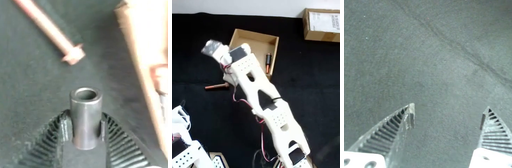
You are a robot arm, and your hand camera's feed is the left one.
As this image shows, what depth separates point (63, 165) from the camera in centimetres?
20.9

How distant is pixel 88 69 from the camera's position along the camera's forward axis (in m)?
0.179

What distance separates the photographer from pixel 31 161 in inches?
3.47

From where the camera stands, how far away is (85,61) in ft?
0.582

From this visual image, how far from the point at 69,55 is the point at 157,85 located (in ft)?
0.267

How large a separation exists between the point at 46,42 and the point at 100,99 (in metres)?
0.083

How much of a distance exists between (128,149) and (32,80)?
0.117m

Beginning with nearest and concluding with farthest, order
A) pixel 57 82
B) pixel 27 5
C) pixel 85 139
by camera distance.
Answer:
pixel 85 139 → pixel 27 5 → pixel 57 82

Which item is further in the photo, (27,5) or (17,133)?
(17,133)

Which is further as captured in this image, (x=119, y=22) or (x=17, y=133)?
(x=17, y=133)

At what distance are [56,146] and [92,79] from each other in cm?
9.3

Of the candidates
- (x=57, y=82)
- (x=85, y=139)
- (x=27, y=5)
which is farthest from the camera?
(x=57, y=82)

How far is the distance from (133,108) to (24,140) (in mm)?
116

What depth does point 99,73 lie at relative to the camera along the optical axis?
0.591ft

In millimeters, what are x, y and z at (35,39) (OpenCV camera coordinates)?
(-43, -39, 172)

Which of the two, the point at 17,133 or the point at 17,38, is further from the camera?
the point at 17,133

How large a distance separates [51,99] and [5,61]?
0.054 m

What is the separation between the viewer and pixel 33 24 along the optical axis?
169 millimetres

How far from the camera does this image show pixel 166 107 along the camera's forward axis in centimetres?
17.3

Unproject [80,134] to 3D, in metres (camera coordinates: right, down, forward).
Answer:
(-0.002, 0.033, 0.125)

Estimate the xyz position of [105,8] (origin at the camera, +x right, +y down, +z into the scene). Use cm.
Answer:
(1.8, -6.4, 16.5)

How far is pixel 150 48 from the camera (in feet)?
0.539

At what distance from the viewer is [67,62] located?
17.7cm
